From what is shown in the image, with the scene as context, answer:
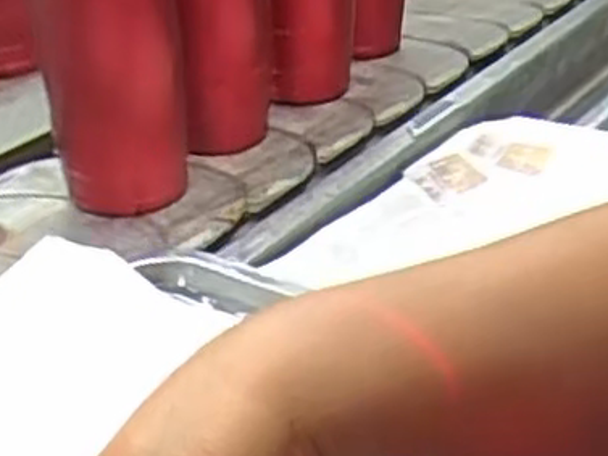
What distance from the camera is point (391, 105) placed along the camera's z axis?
796 mm

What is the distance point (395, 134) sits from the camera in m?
0.743

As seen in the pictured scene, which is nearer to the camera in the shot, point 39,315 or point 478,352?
point 478,352

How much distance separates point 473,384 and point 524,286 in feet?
0.096

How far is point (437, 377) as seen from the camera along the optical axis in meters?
0.246

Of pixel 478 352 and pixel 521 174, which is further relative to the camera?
pixel 521 174

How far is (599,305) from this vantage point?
260 mm

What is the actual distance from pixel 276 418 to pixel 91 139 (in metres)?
0.470

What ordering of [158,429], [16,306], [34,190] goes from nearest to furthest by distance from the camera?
1. [158,429]
2. [16,306]
3. [34,190]

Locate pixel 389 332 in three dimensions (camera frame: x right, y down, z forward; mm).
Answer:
(20, 25, 244)

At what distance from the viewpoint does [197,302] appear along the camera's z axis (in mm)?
521

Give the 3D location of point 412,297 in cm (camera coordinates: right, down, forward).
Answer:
(2.6, 1.7, 25.4)

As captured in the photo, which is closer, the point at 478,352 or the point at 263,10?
the point at 478,352

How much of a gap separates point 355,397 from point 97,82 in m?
0.460

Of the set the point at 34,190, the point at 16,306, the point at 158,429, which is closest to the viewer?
the point at 158,429

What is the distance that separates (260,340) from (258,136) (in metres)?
0.556

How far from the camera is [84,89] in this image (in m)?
0.655

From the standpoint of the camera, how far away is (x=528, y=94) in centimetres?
87.2

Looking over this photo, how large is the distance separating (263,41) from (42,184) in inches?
7.74

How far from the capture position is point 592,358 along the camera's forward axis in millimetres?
258

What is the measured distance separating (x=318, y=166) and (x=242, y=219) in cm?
8.7

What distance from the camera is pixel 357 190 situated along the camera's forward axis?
0.667 metres

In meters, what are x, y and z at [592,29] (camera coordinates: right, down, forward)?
(0.254, -0.173, 0.927)
